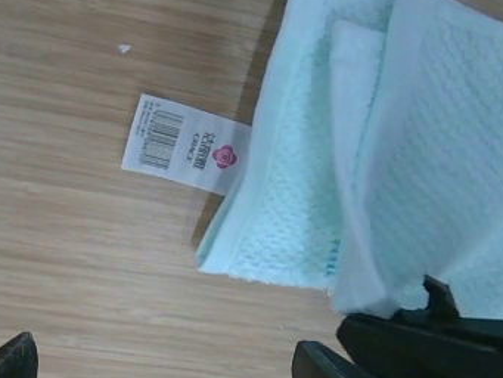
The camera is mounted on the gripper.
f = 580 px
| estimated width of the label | 2.9cm |
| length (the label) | 4.8cm |
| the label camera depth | 22.9cm |
